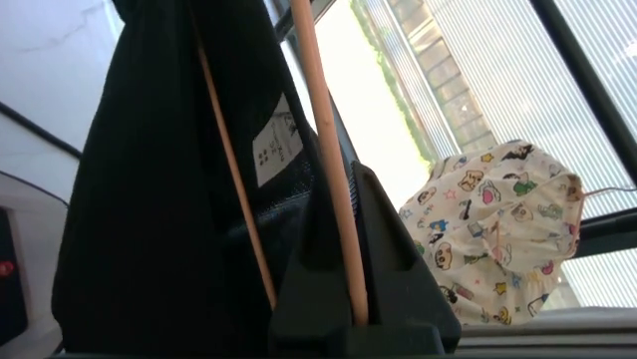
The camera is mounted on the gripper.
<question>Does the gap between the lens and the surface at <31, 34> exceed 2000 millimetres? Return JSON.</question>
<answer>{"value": false}</answer>
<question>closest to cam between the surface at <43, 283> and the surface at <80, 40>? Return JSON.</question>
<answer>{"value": "surface at <43, 283>"}</answer>
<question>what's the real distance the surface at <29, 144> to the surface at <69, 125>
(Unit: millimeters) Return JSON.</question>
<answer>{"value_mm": 101}</answer>
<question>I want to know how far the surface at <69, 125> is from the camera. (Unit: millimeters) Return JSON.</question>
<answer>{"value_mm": 864}</answer>
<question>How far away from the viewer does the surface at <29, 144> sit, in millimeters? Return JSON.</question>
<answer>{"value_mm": 800}</answer>
